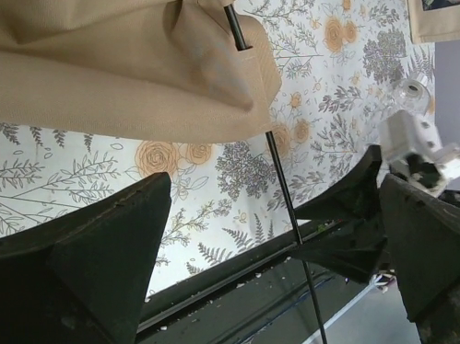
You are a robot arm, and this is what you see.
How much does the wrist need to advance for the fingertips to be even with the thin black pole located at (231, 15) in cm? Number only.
13.8
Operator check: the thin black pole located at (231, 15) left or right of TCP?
left
